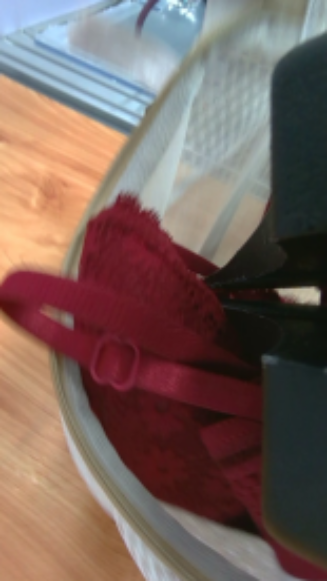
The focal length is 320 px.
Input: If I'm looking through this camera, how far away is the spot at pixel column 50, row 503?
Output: 15.2 centimetres or so.
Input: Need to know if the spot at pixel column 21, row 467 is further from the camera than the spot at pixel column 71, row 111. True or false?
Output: false
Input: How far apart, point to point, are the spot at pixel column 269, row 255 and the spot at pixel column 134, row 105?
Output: Best guess: 35.2 centimetres.
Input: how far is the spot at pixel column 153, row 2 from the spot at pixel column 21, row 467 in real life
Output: My estimate is 68.7 centimetres.
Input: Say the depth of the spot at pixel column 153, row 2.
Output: It's 53.3 centimetres away.
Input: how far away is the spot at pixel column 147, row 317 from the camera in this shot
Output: Approximately 9.0 centimetres.
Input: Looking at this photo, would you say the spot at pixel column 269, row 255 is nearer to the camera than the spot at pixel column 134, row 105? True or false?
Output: true
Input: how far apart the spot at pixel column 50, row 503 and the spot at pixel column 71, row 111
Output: ~34.5 centimetres
